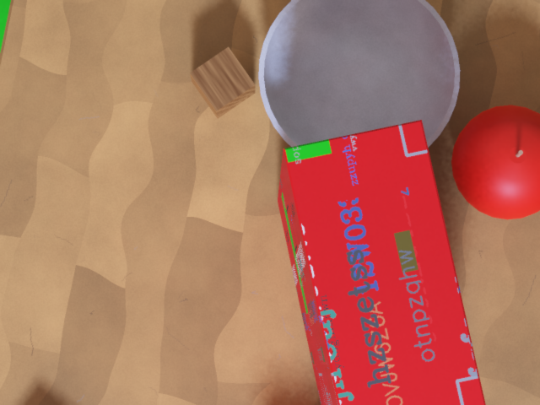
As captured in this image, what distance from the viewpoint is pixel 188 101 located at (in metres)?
0.929

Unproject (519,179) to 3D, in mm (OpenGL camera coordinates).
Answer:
(137, 13, -867)

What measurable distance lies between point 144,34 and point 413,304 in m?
0.306

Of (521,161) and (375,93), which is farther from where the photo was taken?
(375,93)

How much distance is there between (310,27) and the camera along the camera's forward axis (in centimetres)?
92.3

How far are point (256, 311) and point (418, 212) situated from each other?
230 mm

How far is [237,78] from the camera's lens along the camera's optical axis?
2.964 ft

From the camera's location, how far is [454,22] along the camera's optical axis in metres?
0.936

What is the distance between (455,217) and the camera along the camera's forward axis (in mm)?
923

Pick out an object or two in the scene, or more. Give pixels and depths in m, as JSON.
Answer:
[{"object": "bowl", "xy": [358, 68], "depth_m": 0.928}]

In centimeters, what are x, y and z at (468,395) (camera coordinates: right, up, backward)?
(8.8, -8.5, -69.7)

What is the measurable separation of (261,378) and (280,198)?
114 mm

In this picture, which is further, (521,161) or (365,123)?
(365,123)

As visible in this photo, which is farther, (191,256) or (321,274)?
(191,256)

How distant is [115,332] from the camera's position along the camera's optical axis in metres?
0.914

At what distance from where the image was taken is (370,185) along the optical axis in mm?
707

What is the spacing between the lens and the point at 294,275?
89.3 cm

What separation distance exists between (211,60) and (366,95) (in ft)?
0.311
